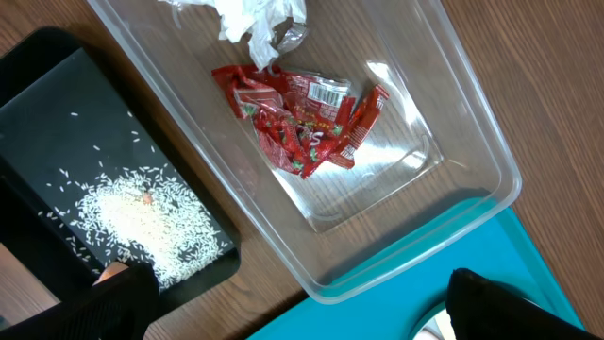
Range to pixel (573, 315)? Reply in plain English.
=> From the viewpoint of this photo, pixel (573, 315) is 35.6 centimetres away.
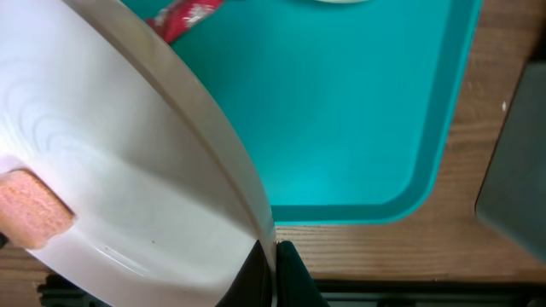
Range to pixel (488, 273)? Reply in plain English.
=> From the viewpoint of this photo, pixel (488, 273) is 33.5 centimetres away.
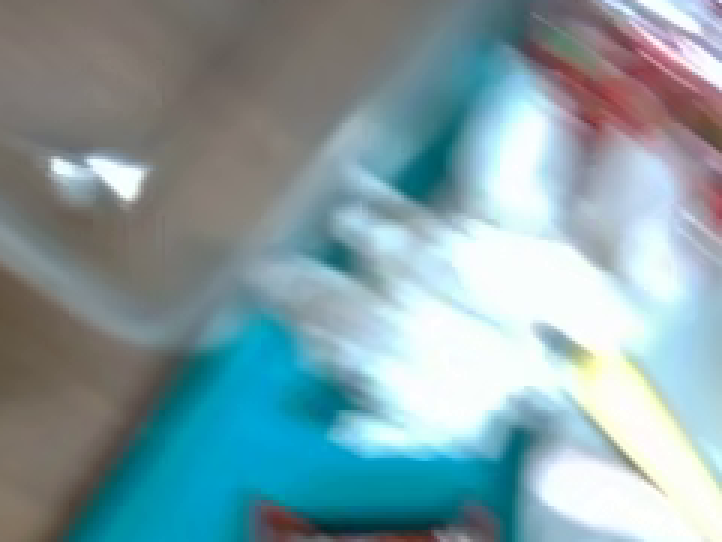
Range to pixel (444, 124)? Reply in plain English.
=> From the viewpoint of this photo, pixel (444, 124) is 29.9 centimetres away.
